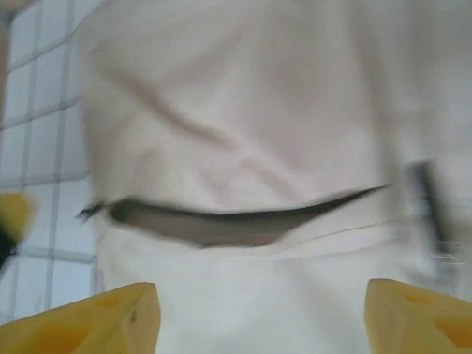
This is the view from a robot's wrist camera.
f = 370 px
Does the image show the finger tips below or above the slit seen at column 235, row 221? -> Below.
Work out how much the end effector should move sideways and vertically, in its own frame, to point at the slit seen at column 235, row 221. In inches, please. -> Left 0.6 inches, down 2.8 inches.
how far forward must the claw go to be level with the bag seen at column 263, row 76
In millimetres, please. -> 165 millimetres.
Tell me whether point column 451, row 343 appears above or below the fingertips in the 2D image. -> Below.
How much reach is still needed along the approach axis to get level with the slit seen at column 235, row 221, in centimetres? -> 13.6 centimetres.
